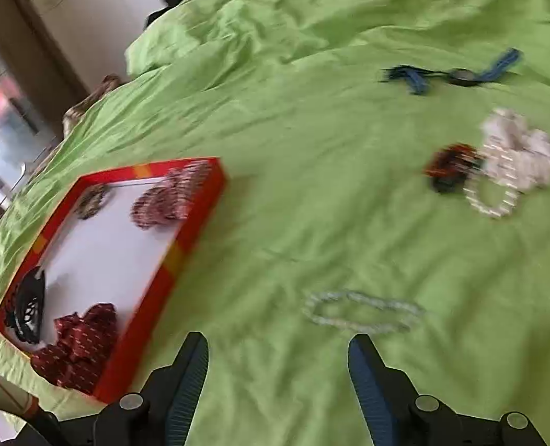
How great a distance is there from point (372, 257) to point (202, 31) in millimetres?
618

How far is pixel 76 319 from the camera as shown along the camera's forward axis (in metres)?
0.234

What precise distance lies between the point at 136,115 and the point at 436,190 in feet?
1.819

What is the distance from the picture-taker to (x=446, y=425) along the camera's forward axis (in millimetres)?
59

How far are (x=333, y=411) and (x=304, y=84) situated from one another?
42.0cm

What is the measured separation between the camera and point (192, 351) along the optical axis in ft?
0.326

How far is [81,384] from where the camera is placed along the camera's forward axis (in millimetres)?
182

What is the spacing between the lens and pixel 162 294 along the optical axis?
25.3cm

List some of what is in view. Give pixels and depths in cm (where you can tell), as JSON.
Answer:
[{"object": "blue-strapped watch", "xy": [455, 76], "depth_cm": 36.3}, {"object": "brown hair tie", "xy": [449, 165]}, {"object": "tray", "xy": [178, 256], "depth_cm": 27.3}, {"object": "clear bead bracelet", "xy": [362, 310]}]

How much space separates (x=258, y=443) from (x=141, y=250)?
0.720ft

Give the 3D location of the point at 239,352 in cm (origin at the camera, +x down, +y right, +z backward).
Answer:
(8.9, -2.5, -20.7)

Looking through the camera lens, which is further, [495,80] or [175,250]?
[495,80]

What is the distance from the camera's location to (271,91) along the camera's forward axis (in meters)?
0.460

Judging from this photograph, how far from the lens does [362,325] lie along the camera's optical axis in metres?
0.197

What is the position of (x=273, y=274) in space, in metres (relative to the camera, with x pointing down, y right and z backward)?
(0.040, -0.001, -0.247)

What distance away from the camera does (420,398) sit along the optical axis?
0.071m

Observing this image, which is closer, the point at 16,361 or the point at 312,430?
the point at 312,430

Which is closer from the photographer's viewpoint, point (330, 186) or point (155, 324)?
point (155, 324)
